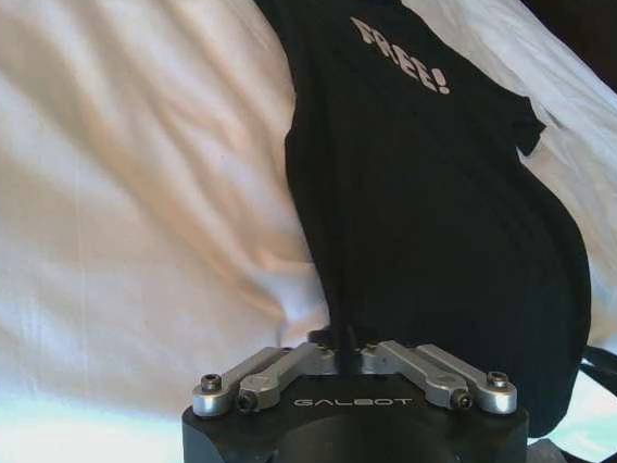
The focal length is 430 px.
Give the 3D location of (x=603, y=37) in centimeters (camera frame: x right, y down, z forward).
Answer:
(128.9, -84.8, 184.9)

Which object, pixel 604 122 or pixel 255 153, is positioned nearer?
pixel 255 153

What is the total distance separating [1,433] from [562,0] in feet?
8.336

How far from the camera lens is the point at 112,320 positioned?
0.507 ft

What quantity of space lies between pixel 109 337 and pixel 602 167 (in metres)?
0.942

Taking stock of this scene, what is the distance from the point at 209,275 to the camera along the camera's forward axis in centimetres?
19.1

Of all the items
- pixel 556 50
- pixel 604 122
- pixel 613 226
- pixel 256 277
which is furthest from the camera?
pixel 556 50

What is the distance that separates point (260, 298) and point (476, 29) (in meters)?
1.193

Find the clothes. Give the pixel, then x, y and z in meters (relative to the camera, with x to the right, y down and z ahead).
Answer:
(435,189), at (0.100, -0.033, 0.338)

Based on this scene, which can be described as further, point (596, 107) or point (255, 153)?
point (596, 107)

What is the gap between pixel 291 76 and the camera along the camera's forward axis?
1.058ft

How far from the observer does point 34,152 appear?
0.177 meters

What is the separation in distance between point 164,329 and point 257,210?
93 millimetres

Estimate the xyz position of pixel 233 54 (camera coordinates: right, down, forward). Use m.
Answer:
(-0.054, -0.126, 0.308)

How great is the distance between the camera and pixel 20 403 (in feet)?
0.417

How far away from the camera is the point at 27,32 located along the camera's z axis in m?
0.218

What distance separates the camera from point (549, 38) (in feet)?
3.510

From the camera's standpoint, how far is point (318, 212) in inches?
9.97
